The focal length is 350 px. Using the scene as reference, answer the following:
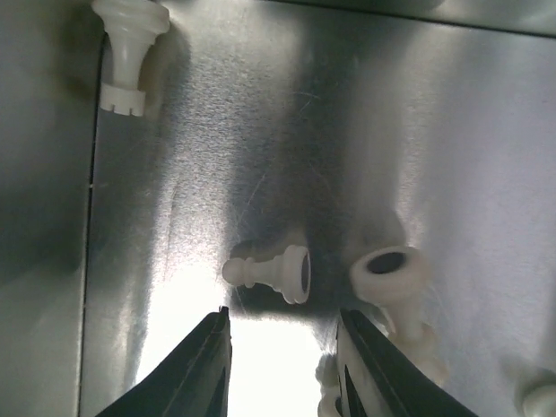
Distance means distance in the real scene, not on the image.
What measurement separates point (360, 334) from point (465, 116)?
2.55 inches

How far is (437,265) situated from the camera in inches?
4.02

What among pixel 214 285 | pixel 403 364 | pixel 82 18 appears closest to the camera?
pixel 403 364

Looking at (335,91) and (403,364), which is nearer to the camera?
(403,364)

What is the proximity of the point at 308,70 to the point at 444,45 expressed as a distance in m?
0.04

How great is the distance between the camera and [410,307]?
0.290 feet

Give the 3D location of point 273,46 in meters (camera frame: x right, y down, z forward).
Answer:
(-0.001, -0.044, 0.095)

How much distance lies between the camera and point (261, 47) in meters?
0.10

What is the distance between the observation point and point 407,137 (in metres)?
0.10

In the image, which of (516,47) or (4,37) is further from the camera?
(516,47)

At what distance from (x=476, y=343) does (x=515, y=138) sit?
6.0 centimetres

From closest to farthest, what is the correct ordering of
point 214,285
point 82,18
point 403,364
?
point 403,364 < point 82,18 < point 214,285

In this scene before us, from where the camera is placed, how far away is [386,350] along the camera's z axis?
0.223ft

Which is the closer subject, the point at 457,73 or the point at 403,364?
the point at 403,364

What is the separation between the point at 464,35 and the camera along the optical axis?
0.09 m

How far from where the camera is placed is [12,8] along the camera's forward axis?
6.3 cm

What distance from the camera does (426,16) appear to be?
0.295 ft

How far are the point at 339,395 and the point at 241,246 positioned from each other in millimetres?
52

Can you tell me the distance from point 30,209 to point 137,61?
1.72 inches

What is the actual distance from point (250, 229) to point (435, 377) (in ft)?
0.21

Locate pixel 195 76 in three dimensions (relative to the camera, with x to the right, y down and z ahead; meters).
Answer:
(-0.023, -0.037, 0.097)

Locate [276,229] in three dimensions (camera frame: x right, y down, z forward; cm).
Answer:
(0.0, 0.6, 10.3)

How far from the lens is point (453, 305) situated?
103 mm
